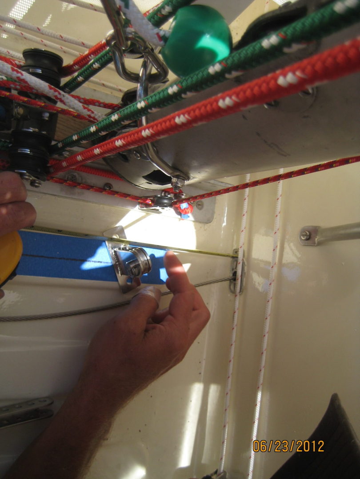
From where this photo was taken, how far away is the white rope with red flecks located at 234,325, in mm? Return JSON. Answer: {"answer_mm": 572}
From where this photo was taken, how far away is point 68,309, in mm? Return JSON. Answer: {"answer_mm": 455}
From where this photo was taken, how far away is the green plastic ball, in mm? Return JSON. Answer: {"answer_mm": 248}
